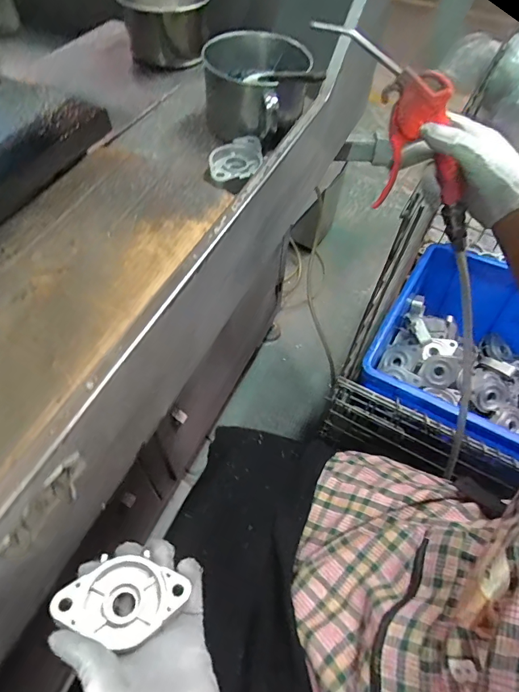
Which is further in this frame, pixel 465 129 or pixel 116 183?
pixel 116 183

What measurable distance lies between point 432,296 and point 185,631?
91.0 centimetres

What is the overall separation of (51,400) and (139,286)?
12.9cm

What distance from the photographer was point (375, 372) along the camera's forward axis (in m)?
0.776

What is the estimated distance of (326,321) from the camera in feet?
4.840

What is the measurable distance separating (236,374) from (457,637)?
0.847 metres

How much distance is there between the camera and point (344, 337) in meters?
1.437

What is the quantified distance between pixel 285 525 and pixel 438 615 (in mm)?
212

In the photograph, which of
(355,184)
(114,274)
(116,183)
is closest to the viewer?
(114,274)

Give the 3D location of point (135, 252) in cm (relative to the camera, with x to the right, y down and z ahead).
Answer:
(-12.2, -9.2, 41.4)

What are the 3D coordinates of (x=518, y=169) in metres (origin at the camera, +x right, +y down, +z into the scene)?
(0.243, -0.165, 0.393)

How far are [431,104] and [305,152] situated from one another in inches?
28.75

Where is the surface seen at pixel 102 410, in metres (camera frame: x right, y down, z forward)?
(-0.125, 0.051, 0.332)

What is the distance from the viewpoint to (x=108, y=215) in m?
0.429

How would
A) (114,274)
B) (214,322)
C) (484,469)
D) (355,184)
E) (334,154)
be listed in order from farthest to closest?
(355,184)
(334,154)
(484,469)
(214,322)
(114,274)

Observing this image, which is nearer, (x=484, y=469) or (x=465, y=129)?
(x=465, y=129)

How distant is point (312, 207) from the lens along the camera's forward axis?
4.556ft

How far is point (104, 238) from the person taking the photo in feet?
1.362

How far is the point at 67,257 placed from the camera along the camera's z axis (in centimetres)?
39.9

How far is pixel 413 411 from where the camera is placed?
2.458 feet

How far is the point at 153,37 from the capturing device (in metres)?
0.658

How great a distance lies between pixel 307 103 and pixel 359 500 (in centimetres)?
56.0

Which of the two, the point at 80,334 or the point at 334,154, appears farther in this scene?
the point at 334,154
